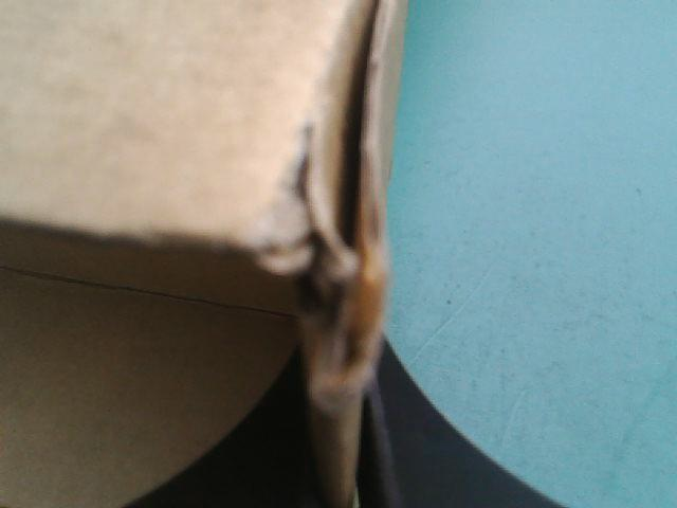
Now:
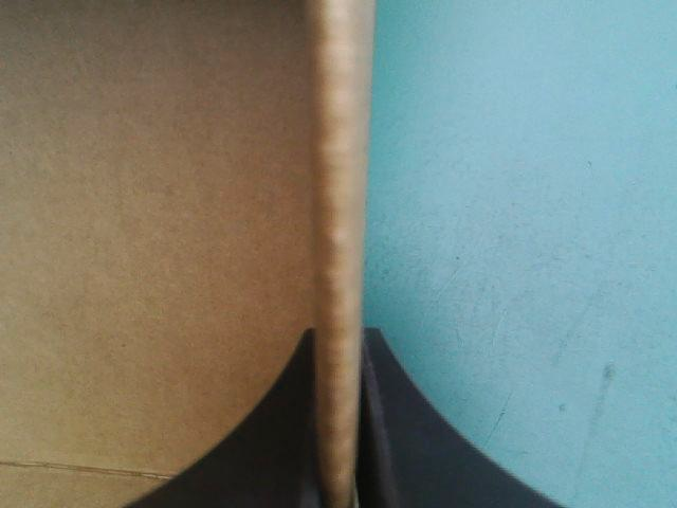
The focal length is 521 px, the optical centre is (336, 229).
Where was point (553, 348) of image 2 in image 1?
[603, 462]
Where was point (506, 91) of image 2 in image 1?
[521, 96]
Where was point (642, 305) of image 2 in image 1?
out of view
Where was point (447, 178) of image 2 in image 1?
[439, 191]
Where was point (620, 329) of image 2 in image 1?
out of view
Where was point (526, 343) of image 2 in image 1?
[557, 449]
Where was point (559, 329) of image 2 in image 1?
[610, 429]
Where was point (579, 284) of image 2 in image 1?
[637, 358]
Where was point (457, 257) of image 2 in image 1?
[448, 301]
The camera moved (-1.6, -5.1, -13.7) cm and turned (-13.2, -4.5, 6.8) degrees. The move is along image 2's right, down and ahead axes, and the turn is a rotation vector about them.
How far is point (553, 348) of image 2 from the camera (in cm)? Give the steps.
In image 1: (603, 462)
Lens distortion: small
Corrected for the turn = (603, 462) rotated by (13.2, 4.5, -6.8) degrees = (656, 303)
Disparity in x = 656 − 553 = 103 px
Pixels from centre = 656 − 336 = 320 px
Depth = (focal length × move right − pixels from centre × move ahead) / disparity = (521 × (-1.6) − 320 × (-13.7)) / 103 = (-833.6 − (-4384)) / 103 = 3550.4 / 103 = 34.5 cm
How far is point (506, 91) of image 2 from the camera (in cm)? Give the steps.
In image 1: (521, 96)
Lens distortion: small
Corrected for the turn = (521, 96) rotated by (13.2, 4.5, -6.8) degrees = (563, -77)
Disparity in y = -77 − 91 = -168 px
Pixels from centre = -77 − 229 = -306 px
Depth = (focal length × move down − pixels from centre × move ahead) / disparity = (521 × (-5.1) − (-306) × (-13.7)) / (-168) = (-2657.1 − 4192.2) / (-168) = -6849.3 / (-168) = 40.8 cm
